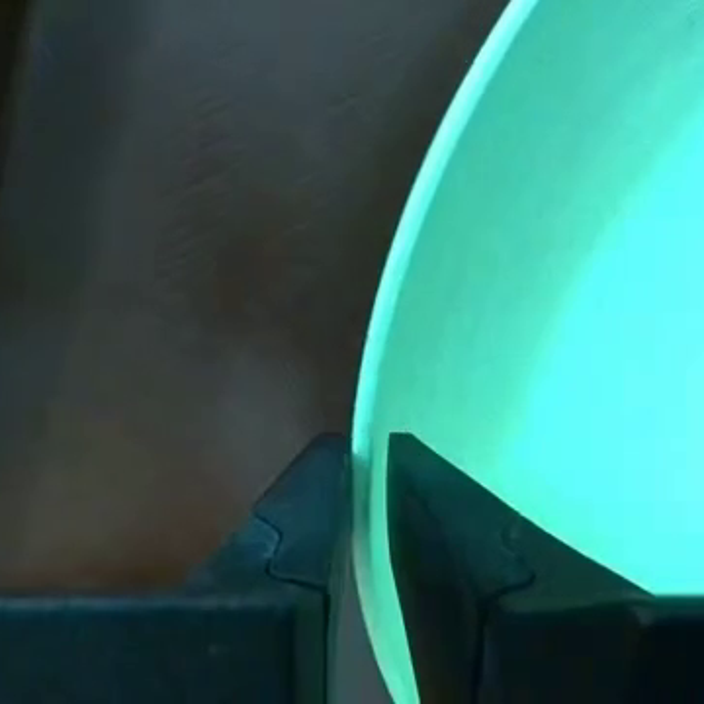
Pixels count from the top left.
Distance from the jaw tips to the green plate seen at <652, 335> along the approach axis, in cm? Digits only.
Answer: 2.8
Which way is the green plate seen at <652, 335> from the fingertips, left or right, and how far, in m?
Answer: right by 0.059
